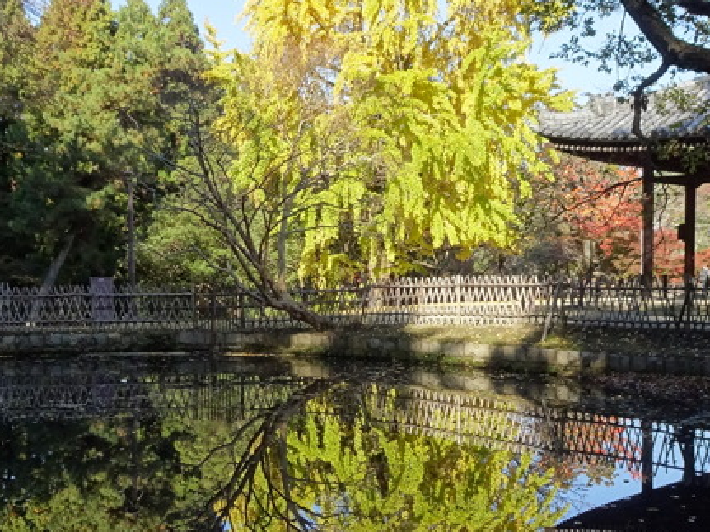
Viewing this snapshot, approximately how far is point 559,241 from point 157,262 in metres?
13.3

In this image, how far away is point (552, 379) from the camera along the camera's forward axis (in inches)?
653

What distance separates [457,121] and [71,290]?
393 inches

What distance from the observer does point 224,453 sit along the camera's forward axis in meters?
10.0

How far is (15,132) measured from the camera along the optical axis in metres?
27.9

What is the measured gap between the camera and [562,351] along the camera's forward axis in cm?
1722

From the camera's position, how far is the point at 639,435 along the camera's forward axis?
36.1 feet

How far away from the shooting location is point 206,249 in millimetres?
29077

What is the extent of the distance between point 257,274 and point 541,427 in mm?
12476

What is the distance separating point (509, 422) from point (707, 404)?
308cm

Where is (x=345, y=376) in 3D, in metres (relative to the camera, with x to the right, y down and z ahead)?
(-0.18, 1.97, 17.89)

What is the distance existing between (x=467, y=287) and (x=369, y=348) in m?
2.37

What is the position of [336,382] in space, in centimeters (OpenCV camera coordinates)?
(-30, 195, 1672)

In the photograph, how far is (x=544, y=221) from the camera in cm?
3197

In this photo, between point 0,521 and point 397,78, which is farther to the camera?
point 397,78

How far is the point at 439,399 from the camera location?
46.5 ft

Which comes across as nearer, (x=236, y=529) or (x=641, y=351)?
(x=236, y=529)

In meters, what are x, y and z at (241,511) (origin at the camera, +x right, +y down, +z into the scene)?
(-0.86, 1.86, 7.57)

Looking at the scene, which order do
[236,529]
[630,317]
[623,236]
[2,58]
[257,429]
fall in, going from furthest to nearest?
1. [623,236]
2. [2,58]
3. [630,317]
4. [257,429]
5. [236,529]

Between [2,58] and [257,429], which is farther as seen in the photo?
[2,58]

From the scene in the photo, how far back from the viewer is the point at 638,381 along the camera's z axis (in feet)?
49.4

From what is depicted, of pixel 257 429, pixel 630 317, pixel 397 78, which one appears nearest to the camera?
pixel 257 429

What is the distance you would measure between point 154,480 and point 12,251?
22431mm
